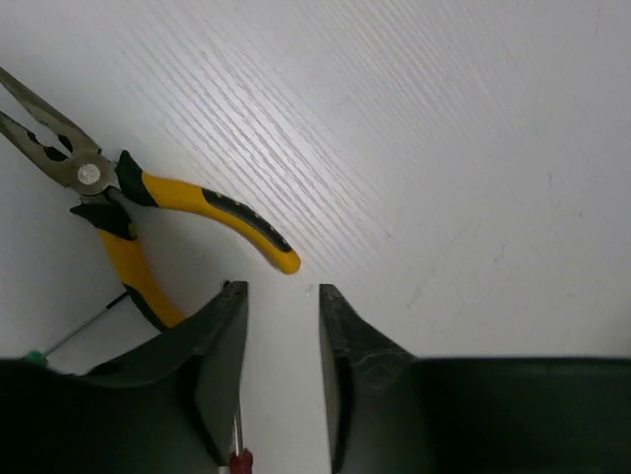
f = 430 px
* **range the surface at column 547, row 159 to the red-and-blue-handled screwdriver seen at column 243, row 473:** 25.4 cm
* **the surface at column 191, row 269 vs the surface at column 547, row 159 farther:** the surface at column 547, row 159
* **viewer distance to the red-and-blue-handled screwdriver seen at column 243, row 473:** 22.5 cm
